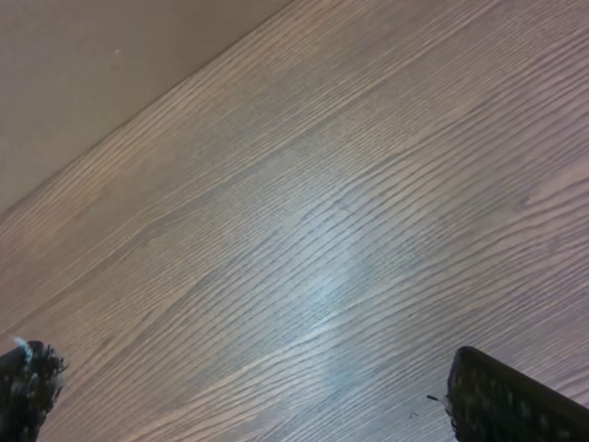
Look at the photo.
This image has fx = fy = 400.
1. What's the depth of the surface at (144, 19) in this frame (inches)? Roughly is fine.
17 inches
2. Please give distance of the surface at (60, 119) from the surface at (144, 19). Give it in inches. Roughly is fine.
7 inches
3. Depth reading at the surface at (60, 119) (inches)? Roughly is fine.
19 inches
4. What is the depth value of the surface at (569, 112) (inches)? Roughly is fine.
18 inches
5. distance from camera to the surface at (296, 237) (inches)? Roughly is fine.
19 inches
